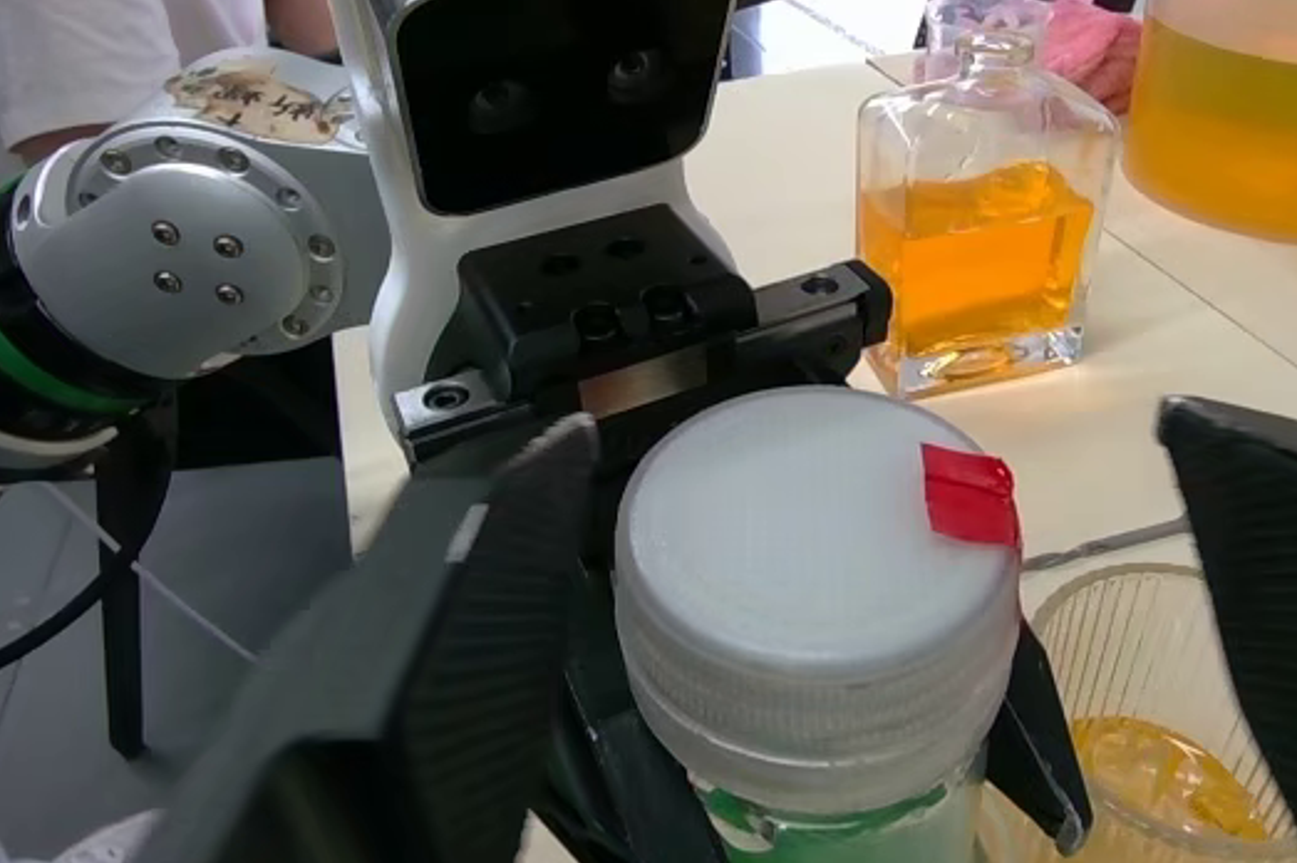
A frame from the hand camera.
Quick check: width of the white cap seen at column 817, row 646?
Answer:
1.5 in
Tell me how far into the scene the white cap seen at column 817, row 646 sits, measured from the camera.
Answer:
3.4 in
